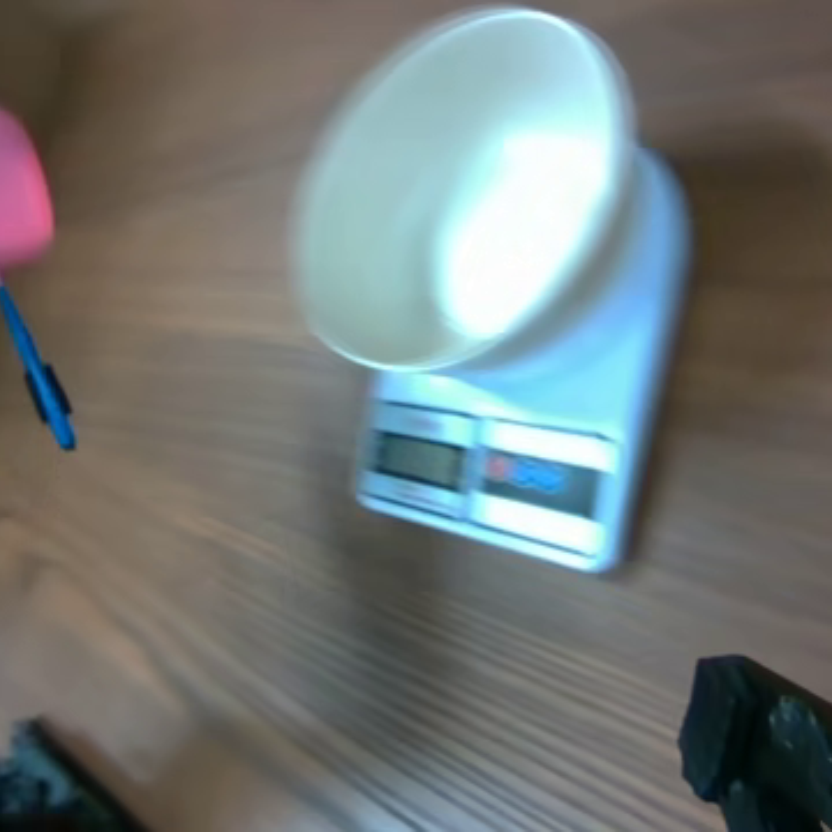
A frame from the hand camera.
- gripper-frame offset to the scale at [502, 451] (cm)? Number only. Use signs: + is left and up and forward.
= -7.5, -10.0, +26.0
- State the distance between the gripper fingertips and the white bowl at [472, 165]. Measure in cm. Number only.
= 35.3
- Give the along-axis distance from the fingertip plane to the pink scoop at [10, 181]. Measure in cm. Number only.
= 27.0
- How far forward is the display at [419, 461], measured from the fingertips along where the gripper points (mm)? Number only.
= 289
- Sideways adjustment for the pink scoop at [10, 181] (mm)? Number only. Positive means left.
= +151
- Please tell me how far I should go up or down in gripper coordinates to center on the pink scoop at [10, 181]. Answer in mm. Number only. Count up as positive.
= +28
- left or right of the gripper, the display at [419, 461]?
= right
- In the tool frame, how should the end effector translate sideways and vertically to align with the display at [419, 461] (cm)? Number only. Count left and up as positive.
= -3.7, -12.1
